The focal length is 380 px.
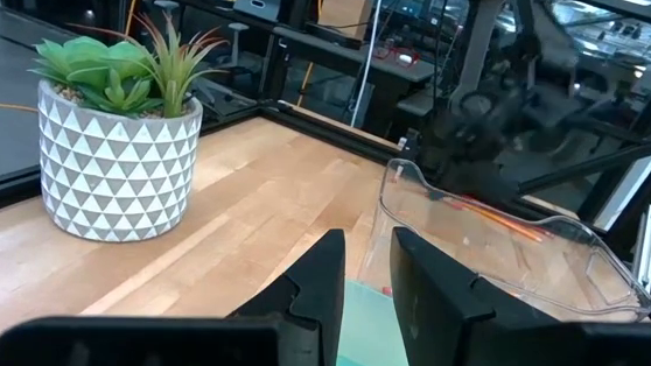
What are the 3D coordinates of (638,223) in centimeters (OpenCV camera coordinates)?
(53.2, 6.8, 62.2)

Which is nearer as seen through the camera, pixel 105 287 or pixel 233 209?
pixel 105 287

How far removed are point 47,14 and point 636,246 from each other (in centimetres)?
462.8

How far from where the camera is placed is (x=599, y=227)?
0.69 metres

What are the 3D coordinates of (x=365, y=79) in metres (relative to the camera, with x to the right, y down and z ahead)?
(0.110, -0.282, 1.030)

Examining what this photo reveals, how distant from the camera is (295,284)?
0.233ft

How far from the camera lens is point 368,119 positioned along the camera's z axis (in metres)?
1.07

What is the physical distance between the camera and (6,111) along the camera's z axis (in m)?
2.19

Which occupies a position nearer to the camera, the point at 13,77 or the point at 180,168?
the point at 180,168

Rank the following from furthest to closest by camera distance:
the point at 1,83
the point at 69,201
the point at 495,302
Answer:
1. the point at 1,83
2. the point at 69,201
3. the point at 495,302

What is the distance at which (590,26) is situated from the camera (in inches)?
123.19

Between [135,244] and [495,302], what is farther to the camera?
[135,244]

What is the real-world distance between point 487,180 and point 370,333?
19.10 inches

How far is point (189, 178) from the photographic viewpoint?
37.4cm

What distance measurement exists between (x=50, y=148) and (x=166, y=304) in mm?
157

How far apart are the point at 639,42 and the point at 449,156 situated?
3547 mm

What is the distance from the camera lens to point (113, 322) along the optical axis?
0.119 feet

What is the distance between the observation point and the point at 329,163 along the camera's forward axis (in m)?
0.66

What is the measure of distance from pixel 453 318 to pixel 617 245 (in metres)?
0.77

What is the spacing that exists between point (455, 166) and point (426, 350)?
0.66m

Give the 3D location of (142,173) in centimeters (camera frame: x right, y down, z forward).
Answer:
(-15.5, -0.8, 32.2)

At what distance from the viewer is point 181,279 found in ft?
1.08

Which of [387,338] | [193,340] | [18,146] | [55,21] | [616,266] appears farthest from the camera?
[55,21]
